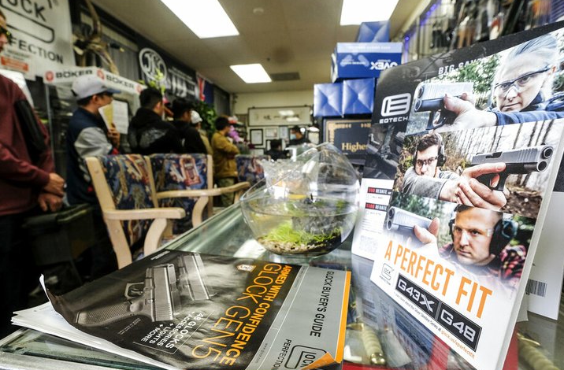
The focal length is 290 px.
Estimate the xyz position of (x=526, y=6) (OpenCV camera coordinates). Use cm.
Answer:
(52, -38, 64)

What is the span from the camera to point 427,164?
1.24 ft

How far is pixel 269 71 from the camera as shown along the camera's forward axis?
595 cm

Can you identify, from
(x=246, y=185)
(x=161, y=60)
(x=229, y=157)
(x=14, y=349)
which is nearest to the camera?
(x=14, y=349)

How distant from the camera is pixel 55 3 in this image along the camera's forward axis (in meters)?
2.68

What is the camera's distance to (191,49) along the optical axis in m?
4.59

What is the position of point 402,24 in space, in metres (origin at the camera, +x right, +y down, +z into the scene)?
(1.57, -2.11, 3.86)

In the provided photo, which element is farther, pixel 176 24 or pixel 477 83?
pixel 176 24

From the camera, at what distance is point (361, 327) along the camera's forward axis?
1.05 ft

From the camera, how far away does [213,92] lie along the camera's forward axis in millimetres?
6829

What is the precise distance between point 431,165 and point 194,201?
156 cm

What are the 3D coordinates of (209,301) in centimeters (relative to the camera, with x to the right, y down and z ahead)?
(-8, 14, 33)

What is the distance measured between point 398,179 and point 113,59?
4132 mm

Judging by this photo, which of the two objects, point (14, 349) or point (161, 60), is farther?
point (161, 60)

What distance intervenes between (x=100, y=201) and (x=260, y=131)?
754 cm

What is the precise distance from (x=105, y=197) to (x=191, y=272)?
34.6 inches

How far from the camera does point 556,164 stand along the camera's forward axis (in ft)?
0.79

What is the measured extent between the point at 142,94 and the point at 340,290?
2.27m

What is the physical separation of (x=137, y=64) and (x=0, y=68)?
82.5 inches

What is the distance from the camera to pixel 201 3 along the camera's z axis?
319 cm

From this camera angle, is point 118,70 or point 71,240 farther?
point 118,70

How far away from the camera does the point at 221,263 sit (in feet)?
1.51

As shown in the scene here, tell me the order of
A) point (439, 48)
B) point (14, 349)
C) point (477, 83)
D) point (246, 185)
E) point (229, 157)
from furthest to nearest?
1. point (229, 157)
2. point (246, 185)
3. point (439, 48)
4. point (477, 83)
5. point (14, 349)
